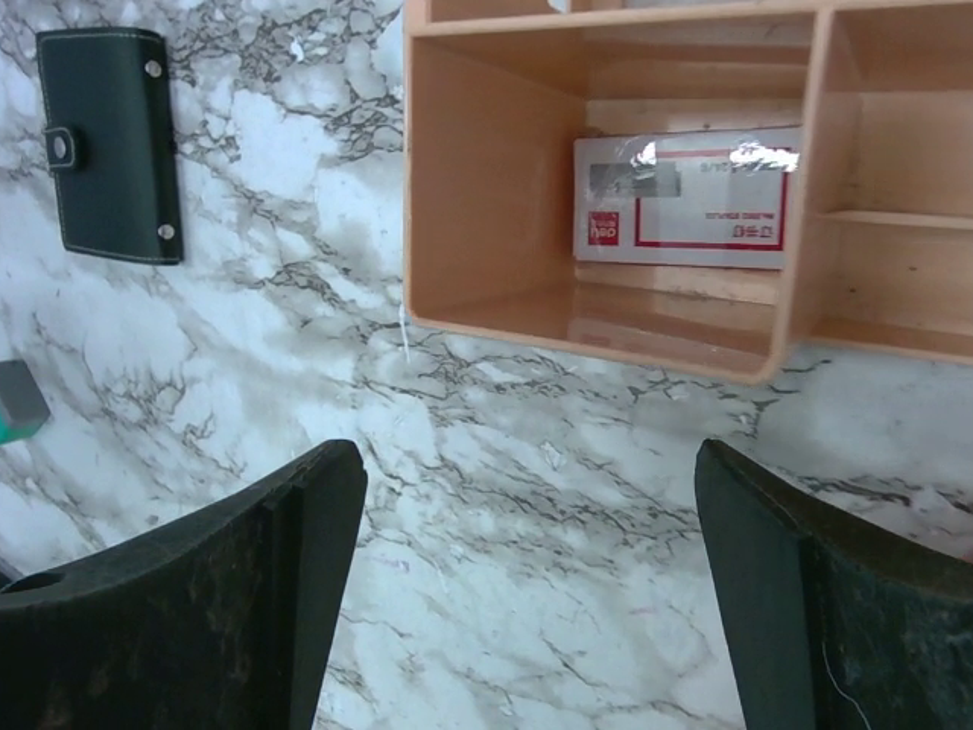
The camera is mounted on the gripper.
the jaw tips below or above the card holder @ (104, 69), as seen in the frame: below
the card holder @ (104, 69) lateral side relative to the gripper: left
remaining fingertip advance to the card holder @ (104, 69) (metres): 0.21
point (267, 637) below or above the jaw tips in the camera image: below
